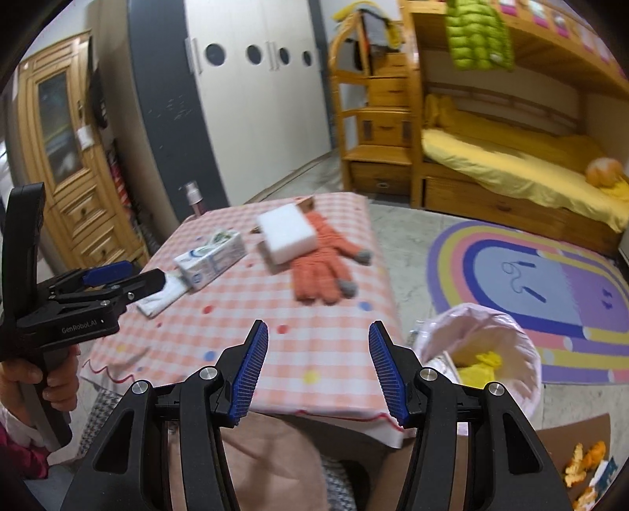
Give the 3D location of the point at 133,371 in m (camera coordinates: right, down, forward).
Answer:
(-0.232, 0.131, 0.217)

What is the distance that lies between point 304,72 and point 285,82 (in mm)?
359

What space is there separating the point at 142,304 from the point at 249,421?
0.852 feet

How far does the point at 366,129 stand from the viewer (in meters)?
1.458

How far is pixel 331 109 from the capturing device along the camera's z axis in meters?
2.256

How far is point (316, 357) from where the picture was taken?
0.742ft

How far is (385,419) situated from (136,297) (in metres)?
0.224

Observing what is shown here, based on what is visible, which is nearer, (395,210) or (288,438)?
(288,438)

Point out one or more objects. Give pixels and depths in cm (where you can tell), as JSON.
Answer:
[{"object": "pink spray bottle", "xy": [194, 199], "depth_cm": 54.1}, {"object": "pink-lined trash bin", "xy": [477, 346], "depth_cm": 42.2}, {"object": "rainbow rug", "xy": [550, 283]}, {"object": "pink checked table", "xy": [275, 315], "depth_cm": 27.8}]

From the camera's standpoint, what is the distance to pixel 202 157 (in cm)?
116.0

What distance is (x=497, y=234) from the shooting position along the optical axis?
1.017 meters

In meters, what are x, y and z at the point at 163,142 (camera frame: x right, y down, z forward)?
(-0.775, -0.626, 0.918)

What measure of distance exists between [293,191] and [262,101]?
0.752m

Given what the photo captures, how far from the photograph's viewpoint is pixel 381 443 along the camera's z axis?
174mm

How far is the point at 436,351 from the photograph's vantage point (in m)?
0.438

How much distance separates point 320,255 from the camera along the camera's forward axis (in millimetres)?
337

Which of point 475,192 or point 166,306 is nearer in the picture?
point 166,306

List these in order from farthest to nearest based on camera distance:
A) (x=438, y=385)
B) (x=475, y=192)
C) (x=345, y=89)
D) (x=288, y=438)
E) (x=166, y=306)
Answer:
(x=345, y=89) → (x=475, y=192) → (x=166, y=306) → (x=288, y=438) → (x=438, y=385)
